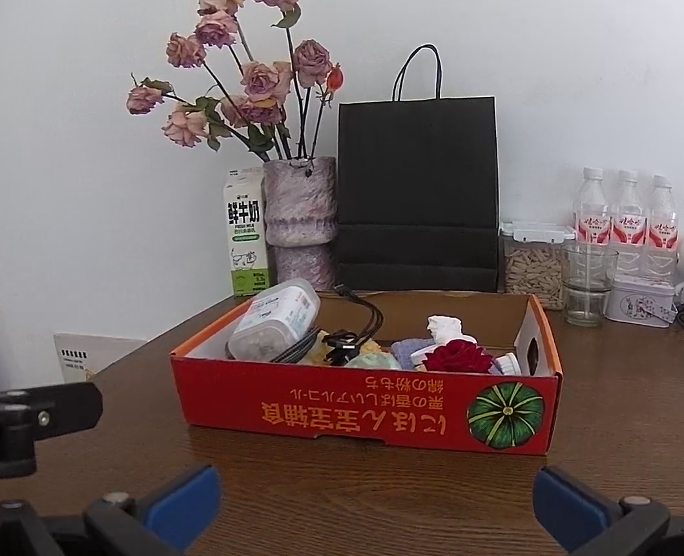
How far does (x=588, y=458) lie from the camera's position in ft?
1.055

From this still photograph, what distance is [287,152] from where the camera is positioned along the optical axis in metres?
0.772

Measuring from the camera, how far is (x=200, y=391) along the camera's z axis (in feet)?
1.325

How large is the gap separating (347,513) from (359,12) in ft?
2.673

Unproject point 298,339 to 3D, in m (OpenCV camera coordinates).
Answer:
(-0.038, 0.053, 0.415)

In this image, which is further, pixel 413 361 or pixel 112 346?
pixel 112 346

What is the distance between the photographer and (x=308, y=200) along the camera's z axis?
78.2 cm

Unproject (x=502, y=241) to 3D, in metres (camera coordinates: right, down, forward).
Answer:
(0.240, -0.059, 0.700)

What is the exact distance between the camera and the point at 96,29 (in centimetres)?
98.7

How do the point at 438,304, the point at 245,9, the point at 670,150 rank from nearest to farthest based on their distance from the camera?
1. the point at 438,304
2. the point at 670,150
3. the point at 245,9

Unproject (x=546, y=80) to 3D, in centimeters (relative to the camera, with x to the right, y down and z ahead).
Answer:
(33.0, -34.5, 70.8)

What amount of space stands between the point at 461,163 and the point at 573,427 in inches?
17.16

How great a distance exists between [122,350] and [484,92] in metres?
1.042

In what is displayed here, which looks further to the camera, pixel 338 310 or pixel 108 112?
pixel 108 112

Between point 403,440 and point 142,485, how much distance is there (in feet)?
0.701

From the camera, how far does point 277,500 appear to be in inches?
12.20

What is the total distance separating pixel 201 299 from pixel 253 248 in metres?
0.254

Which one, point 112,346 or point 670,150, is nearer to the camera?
point 670,150

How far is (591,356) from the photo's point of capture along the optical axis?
0.514 metres

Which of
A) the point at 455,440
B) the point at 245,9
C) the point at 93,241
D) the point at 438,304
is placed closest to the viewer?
the point at 455,440

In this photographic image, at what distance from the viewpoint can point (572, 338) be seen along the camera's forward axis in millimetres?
573

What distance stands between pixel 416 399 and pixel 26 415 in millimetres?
279

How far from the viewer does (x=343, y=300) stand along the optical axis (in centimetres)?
58.3
